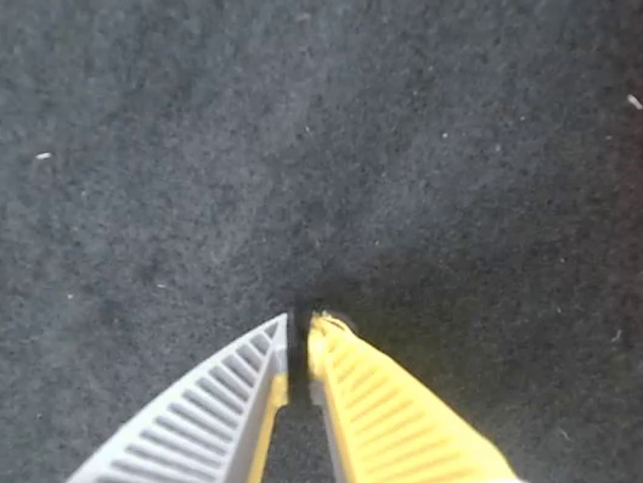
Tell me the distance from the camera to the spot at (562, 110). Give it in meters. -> 0.113m
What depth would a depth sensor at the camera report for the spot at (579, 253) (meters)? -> 0.123m
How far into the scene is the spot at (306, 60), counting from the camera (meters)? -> 0.109m
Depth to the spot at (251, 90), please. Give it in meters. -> 0.111m
